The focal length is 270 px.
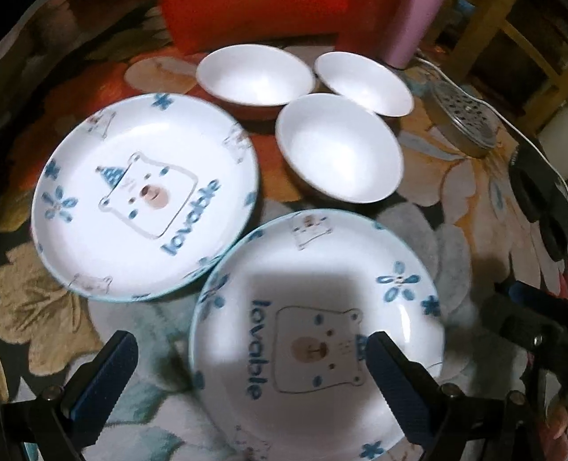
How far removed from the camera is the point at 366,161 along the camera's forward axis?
0.233 m

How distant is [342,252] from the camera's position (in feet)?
0.687

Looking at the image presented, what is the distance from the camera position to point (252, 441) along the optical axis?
5.31 inches

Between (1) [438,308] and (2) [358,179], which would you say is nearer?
(1) [438,308]

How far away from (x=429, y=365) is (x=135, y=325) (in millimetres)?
225

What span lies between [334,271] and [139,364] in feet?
0.536

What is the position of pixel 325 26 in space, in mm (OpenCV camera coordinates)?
(70, -300, 316)

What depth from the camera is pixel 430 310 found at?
0.613ft

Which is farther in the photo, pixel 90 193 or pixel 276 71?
pixel 276 71

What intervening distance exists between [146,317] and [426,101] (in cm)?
44.0

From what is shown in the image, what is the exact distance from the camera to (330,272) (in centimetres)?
20.7

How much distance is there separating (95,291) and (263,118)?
198 millimetres

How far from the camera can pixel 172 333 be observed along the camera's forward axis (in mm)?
174

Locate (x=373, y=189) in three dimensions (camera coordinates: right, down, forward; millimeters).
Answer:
(73, -34, 214)

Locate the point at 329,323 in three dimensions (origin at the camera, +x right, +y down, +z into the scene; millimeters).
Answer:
(35, 68, 192)

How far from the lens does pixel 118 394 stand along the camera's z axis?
74mm

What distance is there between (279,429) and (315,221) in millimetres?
152

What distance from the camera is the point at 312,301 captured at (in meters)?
0.196

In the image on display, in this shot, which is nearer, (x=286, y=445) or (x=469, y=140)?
(x=286, y=445)

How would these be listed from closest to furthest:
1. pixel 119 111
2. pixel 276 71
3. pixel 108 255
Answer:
pixel 108 255, pixel 119 111, pixel 276 71

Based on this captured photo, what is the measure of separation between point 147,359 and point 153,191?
5.21 inches

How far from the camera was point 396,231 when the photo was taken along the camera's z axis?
0.808ft

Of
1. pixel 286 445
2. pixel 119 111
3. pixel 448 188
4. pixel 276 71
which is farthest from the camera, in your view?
pixel 448 188
